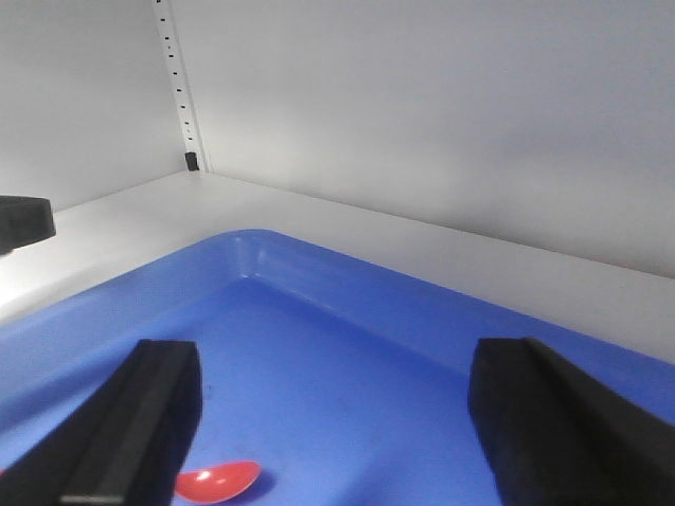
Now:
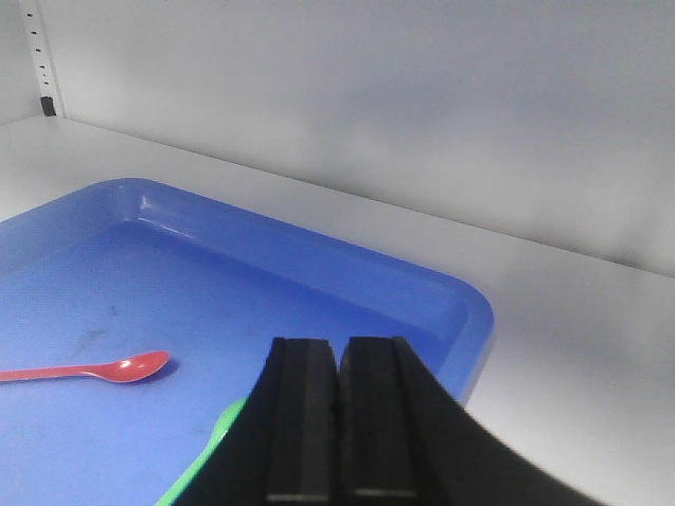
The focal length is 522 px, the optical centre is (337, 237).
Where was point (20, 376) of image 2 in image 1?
hidden
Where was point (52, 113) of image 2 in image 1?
[195, 168]
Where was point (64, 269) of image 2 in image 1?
[167, 335]
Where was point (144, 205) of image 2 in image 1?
[262, 260]
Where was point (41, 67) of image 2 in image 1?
[186, 123]
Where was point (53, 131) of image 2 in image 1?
[192, 186]
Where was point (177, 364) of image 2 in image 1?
[273, 480]
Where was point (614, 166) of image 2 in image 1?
out of view
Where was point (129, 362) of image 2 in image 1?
[209, 474]
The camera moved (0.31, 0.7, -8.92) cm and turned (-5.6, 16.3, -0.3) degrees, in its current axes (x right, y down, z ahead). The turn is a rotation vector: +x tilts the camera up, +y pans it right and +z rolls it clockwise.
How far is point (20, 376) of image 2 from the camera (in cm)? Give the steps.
Match in image 1: hidden, so can't triangulate
Depth by eye ≈ 27.9 cm
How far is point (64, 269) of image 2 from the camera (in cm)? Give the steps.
Match in image 1: (167, 335)
Lens distortion: small
With the camera's turn undone = (167, 335) rotated by (5.6, -16.3, 0.3) degrees = (-16, 292)
Disparity in x = -16 - 64 = -80 px
Pixels from centre = -16 - 337 = -353 px
Depth = (focal length * move right - pixels from centre * move ahead) / disparity = (522 * 0.31 - (-353) * (-8.92)) / (-80) = (161.82 - 3148.76) / (-80) = -2986.94 / (-80) = 37.3 cm
